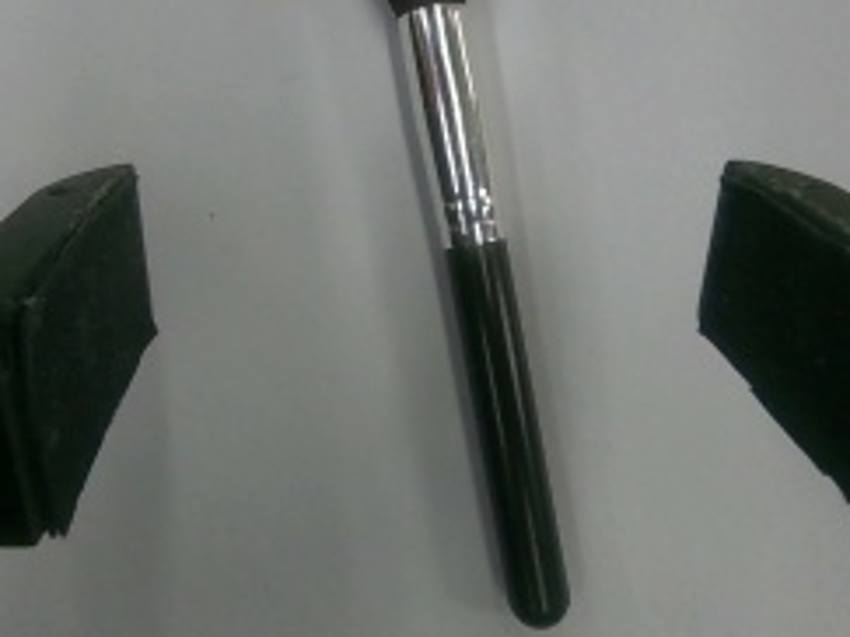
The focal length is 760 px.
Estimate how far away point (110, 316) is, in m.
0.091
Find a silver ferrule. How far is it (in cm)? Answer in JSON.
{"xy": [431, 47], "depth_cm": 14.7}
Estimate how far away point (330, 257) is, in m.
0.150
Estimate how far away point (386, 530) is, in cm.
14.7
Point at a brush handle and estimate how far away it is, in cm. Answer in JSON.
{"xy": [505, 411], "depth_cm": 13.9}
